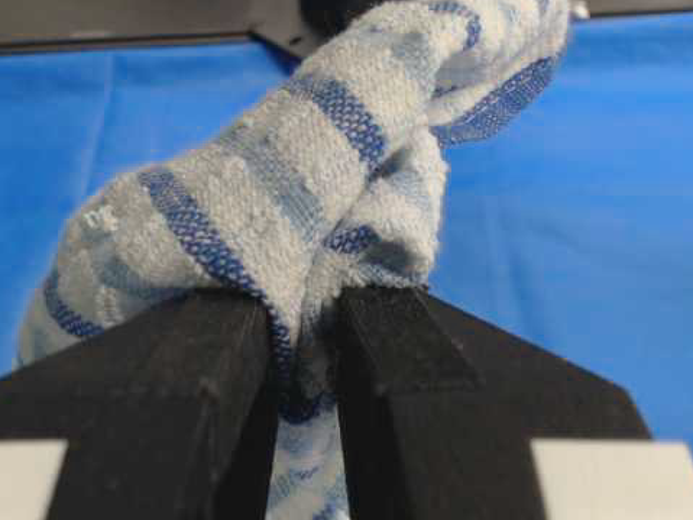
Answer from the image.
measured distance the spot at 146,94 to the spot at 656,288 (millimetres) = 387
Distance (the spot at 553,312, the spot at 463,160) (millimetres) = 497
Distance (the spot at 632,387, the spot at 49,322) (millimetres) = 71
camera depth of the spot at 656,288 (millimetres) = 525
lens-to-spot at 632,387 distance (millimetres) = 96
